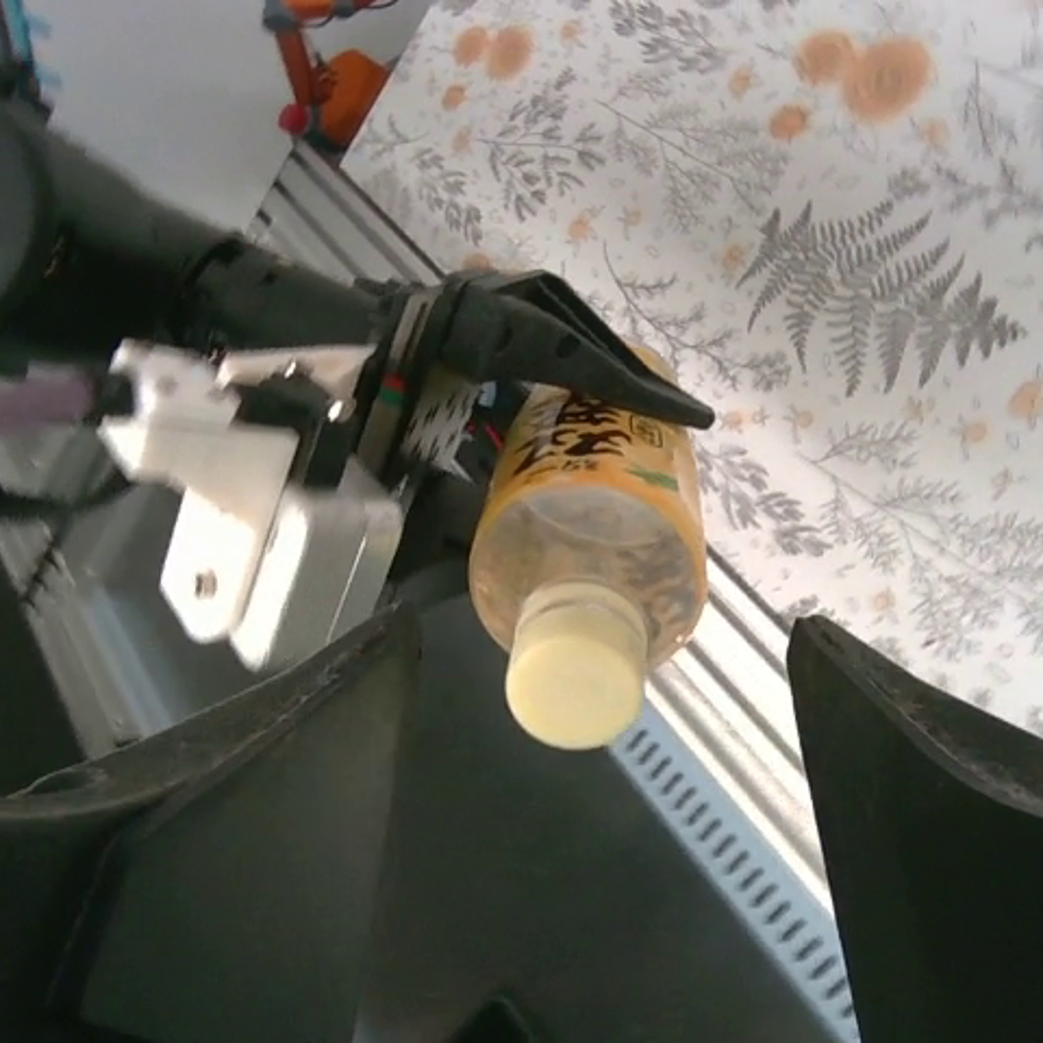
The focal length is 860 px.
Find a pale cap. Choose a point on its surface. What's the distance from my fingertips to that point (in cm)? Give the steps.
Where the fingertips would meet: at (602, 628), depth ~ 14.9 cm
Pale cap: at (570, 676), depth ~ 17.9 cm
Forward = object depth - fingertip depth = 17.9 - 14.9 = 3.0 cm
Right of the fingertips ~ -0.7 cm
Down from the fingertips ~ 1.4 cm
Distance = sqrt(forward**2 + right**2 + down**2) = sqrt(3.0**2 + (-0.7)**2 + 1.4**2) = 3.4 cm
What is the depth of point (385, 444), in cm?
22.2
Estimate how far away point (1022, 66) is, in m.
0.422
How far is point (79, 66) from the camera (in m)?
0.593
